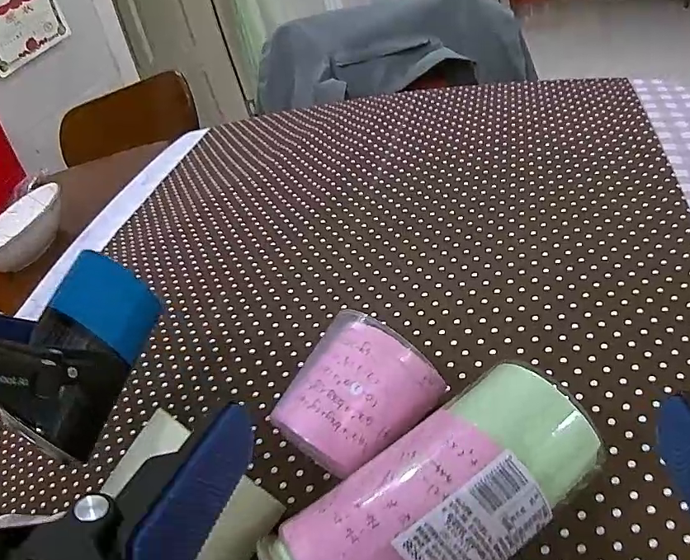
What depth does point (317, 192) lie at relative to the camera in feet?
1.590

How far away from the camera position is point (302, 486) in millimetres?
257

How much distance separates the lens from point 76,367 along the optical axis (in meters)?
0.231

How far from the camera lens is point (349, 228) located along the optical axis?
42.3 cm

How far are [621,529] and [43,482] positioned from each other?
37.0 centimetres

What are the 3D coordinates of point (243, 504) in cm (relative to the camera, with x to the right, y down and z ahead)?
(-4.7, 9.5, 20.1)

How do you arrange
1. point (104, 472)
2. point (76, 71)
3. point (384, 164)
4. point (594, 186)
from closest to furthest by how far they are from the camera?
1. point (104, 472)
2. point (594, 186)
3. point (384, 164)
4. point (76, 71)

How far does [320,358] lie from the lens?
9.54 inches

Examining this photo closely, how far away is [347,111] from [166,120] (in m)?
0.476

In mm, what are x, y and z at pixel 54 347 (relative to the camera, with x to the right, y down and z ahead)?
(-152, 35, 231)

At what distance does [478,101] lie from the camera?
1.807 feet

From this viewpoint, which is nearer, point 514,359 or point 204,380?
point 514,359

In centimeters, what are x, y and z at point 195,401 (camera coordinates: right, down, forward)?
(-10.3, 8.0, 32.6)

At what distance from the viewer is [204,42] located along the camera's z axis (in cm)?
218.5

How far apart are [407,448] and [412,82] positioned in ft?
2.462

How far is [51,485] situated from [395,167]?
1.342ft

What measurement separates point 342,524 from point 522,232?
257 millimetres

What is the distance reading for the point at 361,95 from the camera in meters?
0.851

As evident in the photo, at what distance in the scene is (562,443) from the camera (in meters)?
0.169

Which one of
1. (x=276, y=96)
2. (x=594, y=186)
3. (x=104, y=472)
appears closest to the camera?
(x=104, y=472)

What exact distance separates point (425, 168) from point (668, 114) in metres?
0.261

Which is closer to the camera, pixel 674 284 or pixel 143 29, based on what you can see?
pixel 674 284
